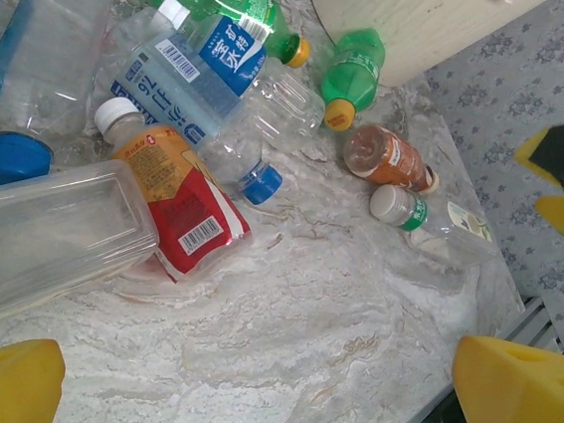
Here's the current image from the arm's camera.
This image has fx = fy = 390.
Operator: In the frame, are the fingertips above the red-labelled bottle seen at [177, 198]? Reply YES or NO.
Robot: NO.
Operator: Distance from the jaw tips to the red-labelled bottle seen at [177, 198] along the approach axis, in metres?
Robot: 0.143 m.
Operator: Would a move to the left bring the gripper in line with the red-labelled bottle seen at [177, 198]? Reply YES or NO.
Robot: YES.
